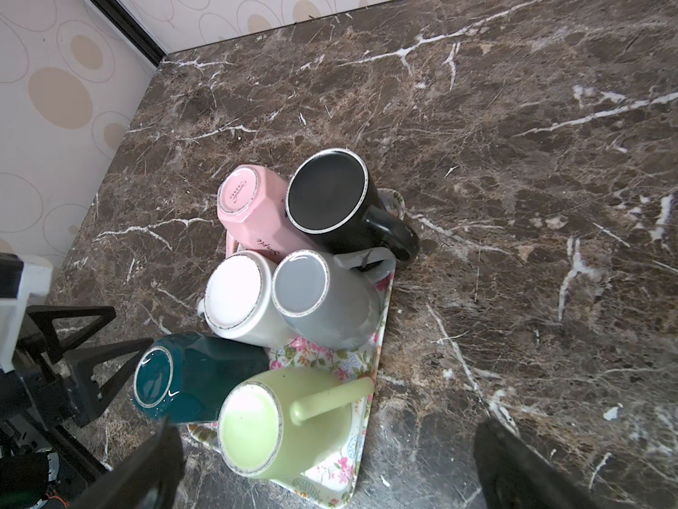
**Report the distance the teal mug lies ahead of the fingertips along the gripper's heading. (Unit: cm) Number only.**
12.8

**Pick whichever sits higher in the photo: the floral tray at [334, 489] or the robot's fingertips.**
the robot's fingertips

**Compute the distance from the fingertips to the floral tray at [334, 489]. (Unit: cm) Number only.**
23.0

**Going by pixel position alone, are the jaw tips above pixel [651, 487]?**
yes

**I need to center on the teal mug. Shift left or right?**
left

